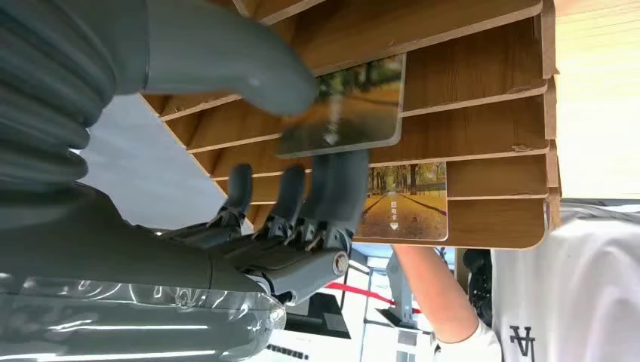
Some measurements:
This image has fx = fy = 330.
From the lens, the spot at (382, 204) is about eighteen centimetres away.
